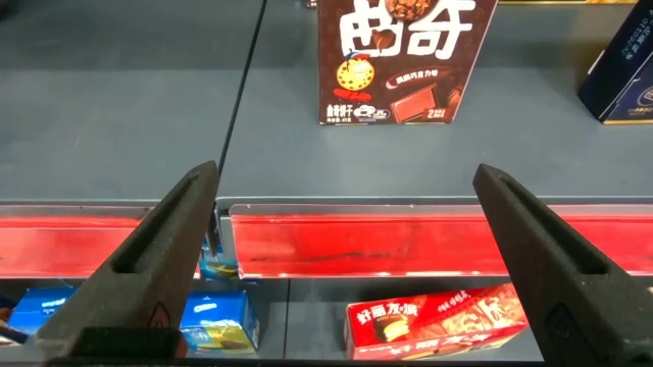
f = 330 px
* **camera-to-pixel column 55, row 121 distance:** 9 inches
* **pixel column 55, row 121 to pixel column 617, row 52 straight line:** 15 inches
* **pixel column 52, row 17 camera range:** 13 inches
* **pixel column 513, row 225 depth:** 4 inches
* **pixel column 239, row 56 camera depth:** 11 inches
